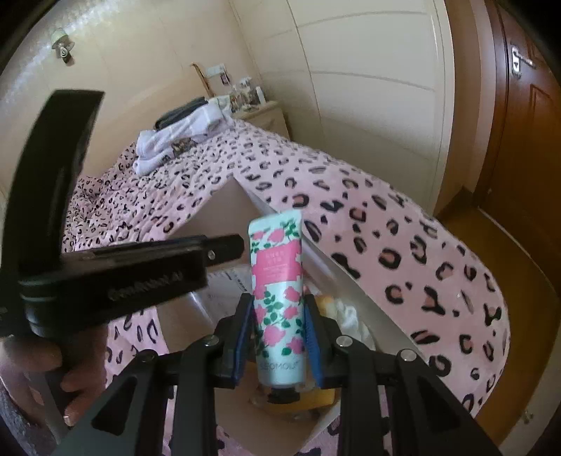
- closer to camera (the floral hand cream tube at 278,284 vs the box at 224,207): the floral hand cream tube
- the surface at 421,143 vs the surface at 195,94 nearer: the surface at 421,143
- nearest pick (the surface at 126,329, the surface at 262,347): the surface at 262,347
